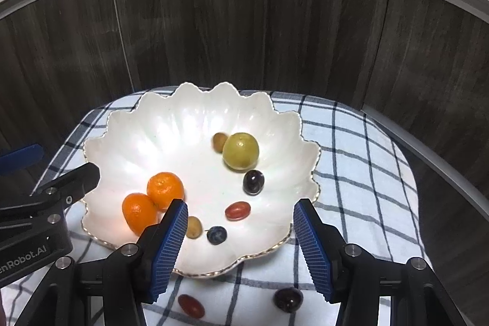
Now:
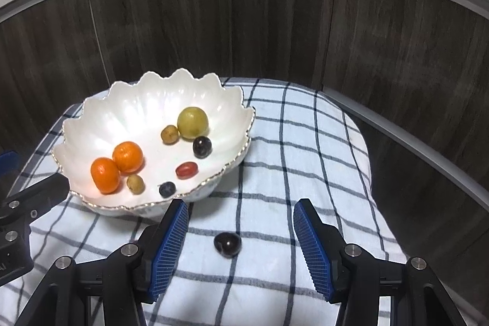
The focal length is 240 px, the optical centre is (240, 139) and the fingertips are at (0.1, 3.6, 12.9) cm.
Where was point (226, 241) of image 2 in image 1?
[289, 299]
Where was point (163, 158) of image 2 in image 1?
[207, 191]
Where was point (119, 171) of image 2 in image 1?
[157, 210]
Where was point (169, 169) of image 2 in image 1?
[216, 207]
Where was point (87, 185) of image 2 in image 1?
[117, 223]
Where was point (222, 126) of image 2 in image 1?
[274, 156]
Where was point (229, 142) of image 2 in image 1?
[285, 178]
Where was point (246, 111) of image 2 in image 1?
[307, 145]
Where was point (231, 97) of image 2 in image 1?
[287, 123]
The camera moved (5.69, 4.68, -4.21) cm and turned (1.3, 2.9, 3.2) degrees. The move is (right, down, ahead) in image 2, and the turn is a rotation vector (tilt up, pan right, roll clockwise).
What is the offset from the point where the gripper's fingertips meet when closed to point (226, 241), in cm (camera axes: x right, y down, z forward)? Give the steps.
Match in image 1: (289, 299)
Lens distortion: too large to triangulate
Depth by eye ≈ 21.6 cm
Right of the camera ≈ -1.4 cm
Down from the camera ≈ 9.9 cm
Offset = (right, down, depth) − fingertips = (-1.4, 9.9, 21.6) − (0.1, 3.6, 12.9) = (-1.5, 6.3, 8.7) cm
Would the fingertips close on that exact spot? no
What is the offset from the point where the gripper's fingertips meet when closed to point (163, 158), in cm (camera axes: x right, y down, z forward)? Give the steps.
Match in image 1: (207, 191)
Lens distortion: small
Without the rotation = (207, 191) rotated by (-1.3, -2.9, -3.2) degrees = (197, 199)
Shift in y = 199 − 158 = 41 px
Pixels from centre = 199 − 139 = 60 px
Depth = (focal length × move down − pixels from centre × move ahead) ÷ shift = (240 × 4.68 − 60 × (-4.21)) ÷ 41 = (1123.2 − (-252.6)) ÷ 41 = 1375.8 ÷ 41 = 33.6 cm
Right of the camera ≈ -11.3 cm
Down from the camera ≈ 2.8 cm
Offset = (right, down, depth) − fingertips = (-11.3, 2.8, 33.6) − (0.1, 3.6, 12.9) = (-11.4, -0.8, 20.7) cm
Would the fingertips close on that exact spot? no
